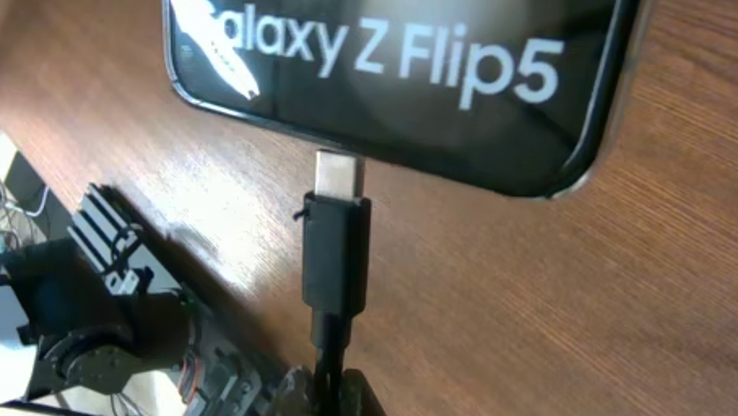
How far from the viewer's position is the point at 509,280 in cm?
34.5

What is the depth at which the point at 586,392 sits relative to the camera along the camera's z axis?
0.32m

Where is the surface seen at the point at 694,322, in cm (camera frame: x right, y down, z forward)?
(17.6, 6.2, 29.7)

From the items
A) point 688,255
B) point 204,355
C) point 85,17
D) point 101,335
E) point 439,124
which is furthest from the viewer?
point 85,17

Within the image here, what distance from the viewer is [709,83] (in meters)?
0.30

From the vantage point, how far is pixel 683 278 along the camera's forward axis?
11.87 inches

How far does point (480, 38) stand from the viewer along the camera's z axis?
6.3cm

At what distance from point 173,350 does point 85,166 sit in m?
0.29

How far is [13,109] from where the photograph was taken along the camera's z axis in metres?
0.66

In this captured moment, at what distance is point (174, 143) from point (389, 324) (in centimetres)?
28.1

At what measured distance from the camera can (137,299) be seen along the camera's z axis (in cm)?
39.6

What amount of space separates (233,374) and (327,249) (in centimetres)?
35.2

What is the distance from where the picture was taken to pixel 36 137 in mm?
630

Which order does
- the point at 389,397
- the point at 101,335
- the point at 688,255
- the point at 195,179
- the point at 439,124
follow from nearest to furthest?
the point at 439,124, the point at 688,255, the point at 101,335, the point at 389,397, the point at 195,179

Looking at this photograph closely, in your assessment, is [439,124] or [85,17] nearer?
[439,124]

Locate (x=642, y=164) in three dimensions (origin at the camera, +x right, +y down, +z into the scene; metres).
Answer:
(0.159, -0.025, 0.317)

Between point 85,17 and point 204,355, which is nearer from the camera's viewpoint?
point 204,355

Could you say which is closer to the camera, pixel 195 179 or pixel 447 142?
pixel 447 142

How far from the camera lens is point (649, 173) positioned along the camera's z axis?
0.31 m

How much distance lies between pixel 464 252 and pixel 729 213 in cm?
14.8

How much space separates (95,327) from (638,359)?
0.33 m

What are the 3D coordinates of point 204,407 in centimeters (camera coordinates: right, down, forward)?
(-13.0, 15.6, 40.8)

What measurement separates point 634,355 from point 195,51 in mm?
309
